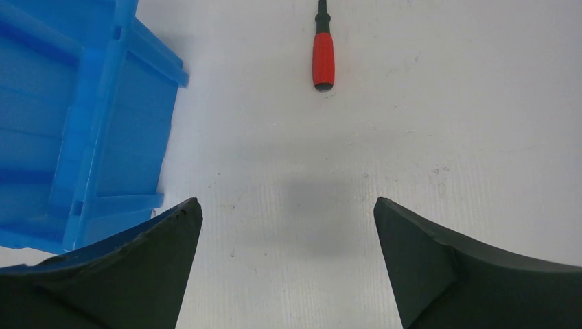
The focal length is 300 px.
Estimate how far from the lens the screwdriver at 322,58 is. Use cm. Somewhere near 29.2 centimeters.
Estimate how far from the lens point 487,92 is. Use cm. Somewhere near 29.0 centimeters.
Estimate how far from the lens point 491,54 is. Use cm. Somewhere near 29.2 centimeters.
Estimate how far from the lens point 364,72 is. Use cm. Somewhere near 30.6 centimeters.
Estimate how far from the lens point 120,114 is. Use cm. Somewhere near 24.2 centimeters.
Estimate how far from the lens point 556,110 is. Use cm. Somewhere near 28.2 centimeters.
